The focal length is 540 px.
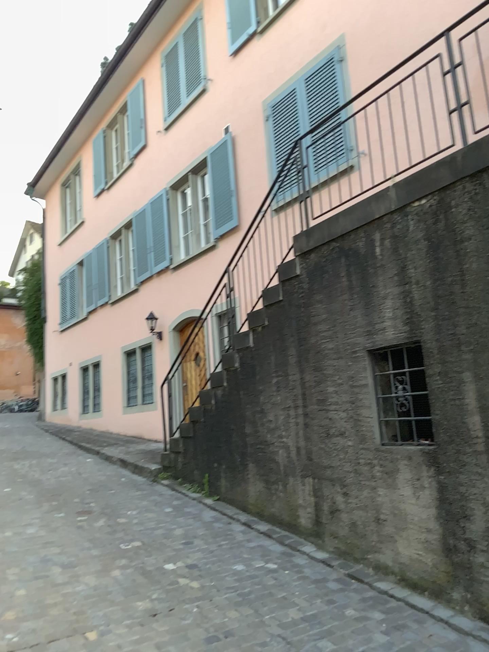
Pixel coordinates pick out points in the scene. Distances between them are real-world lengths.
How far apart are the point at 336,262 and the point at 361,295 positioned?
42 cm

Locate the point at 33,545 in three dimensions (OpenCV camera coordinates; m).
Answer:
(-1.79, 1.86, 4.57)

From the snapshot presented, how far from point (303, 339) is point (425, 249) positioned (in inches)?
58.0

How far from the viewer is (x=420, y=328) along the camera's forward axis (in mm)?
3785

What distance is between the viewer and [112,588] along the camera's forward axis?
369 cm

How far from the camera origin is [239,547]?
4566 millimetres

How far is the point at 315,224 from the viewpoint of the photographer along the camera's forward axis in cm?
477

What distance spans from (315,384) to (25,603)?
2.68m

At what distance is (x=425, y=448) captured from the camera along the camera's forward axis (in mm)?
3701

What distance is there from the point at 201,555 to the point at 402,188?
3239 millimetres

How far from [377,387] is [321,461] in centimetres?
85

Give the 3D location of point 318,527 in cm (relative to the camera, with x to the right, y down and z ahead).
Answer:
(62, 173, 462)

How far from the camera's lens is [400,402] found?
412 cm

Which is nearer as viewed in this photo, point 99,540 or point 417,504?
point 417,504

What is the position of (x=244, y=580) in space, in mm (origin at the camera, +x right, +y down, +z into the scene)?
(-7, 1831, 3877)

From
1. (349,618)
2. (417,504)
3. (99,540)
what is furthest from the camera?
(99,540)

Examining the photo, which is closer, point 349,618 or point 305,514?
point 349,618

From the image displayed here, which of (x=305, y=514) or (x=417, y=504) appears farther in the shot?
(x=305, y=514)

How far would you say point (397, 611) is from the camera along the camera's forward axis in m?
3.48

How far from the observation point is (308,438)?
188 inches

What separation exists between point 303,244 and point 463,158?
1677mm

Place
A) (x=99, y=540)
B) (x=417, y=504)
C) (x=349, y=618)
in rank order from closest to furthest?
(x=349, y=618) < (x=417, y=504) < (x=99, y=540)

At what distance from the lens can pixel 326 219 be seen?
4.70 meters
